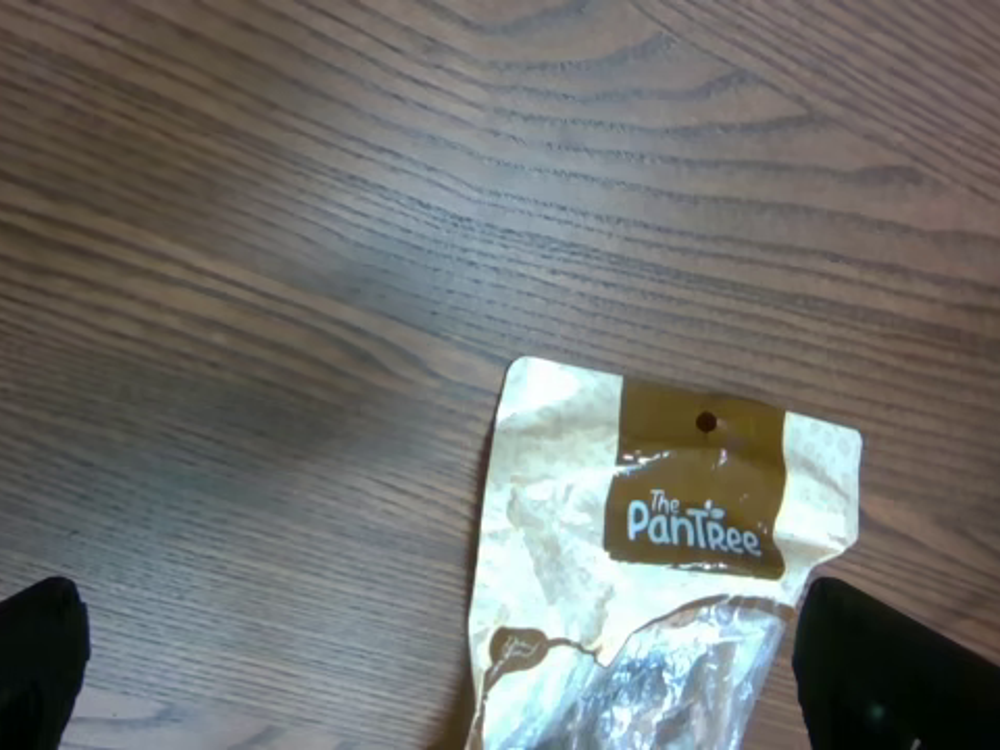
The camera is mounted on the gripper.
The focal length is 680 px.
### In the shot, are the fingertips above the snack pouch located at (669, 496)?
No.

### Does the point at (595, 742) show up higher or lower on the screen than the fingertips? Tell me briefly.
In the camera image, the point at (595, 742) appears lower than the fingertips.

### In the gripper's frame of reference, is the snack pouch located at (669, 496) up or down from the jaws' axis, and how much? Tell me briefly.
Move the gripper 8.2 cm down.

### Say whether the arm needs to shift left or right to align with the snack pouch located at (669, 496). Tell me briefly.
The answer is right.

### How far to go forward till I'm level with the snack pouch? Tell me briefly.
14.0 cm along the approach axis.

